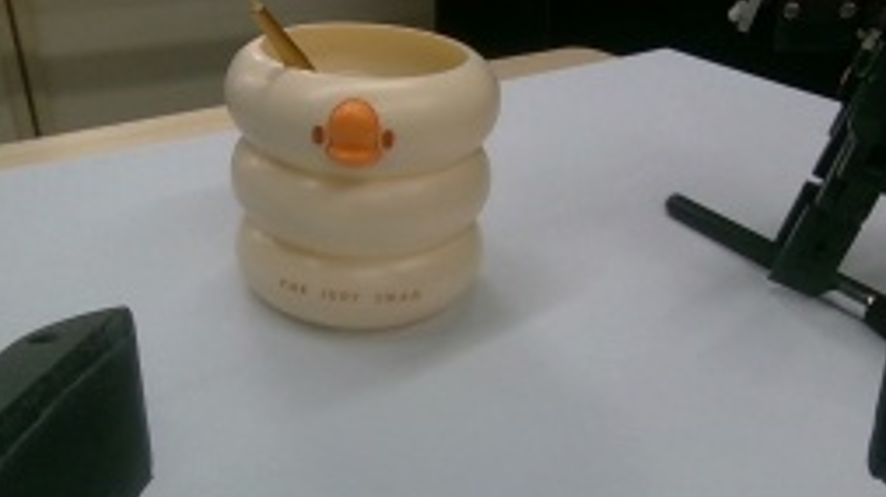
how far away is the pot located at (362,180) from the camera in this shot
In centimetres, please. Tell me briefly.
Roughly 26.1cm from the viewpoint.

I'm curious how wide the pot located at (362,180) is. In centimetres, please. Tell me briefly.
roughly 9.6cm

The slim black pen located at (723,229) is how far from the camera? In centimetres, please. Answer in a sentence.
It's 37.5cm away.

